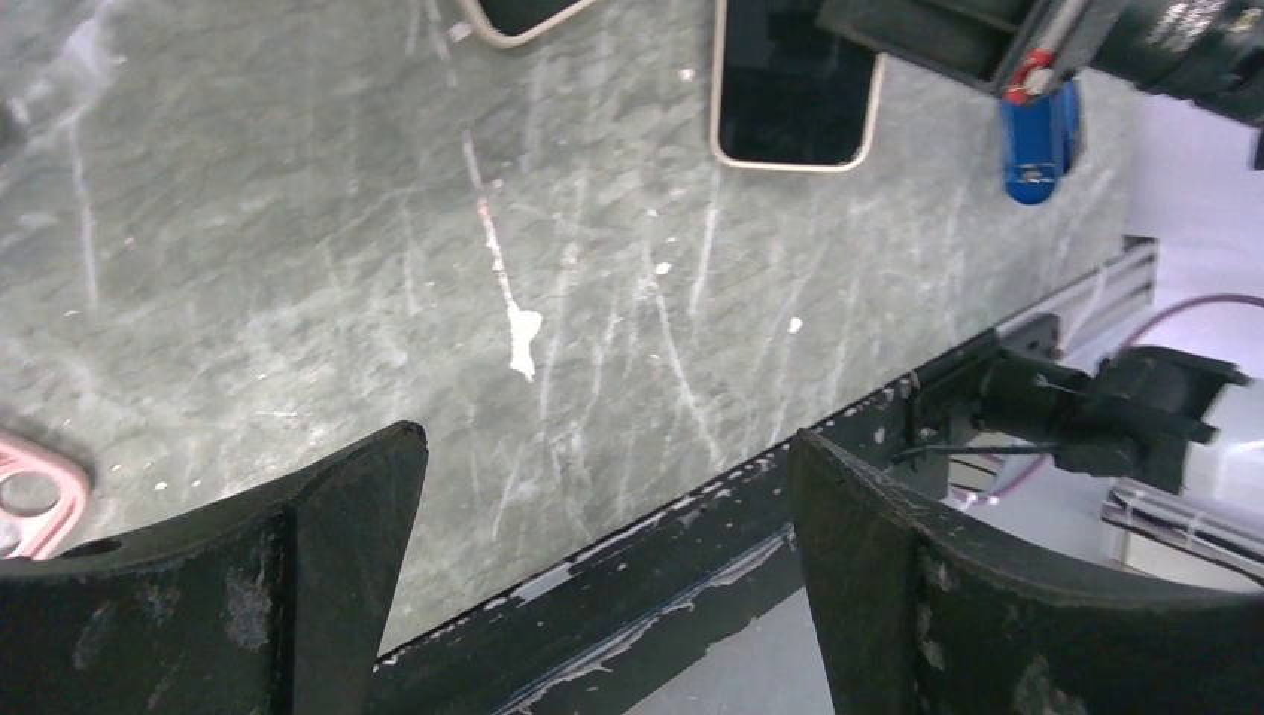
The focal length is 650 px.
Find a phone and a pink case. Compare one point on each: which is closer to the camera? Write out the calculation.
Phone: pixel (796, 81), depth ≈ 31.2 cm
Pink case: pixel (40, 529), depth ≈ 22.0 cm
Compare the depths: 22.0 < 31.2
Closer to the camera: pink case
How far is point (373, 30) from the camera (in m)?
0.239
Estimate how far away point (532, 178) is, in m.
0.286
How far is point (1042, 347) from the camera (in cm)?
54.7
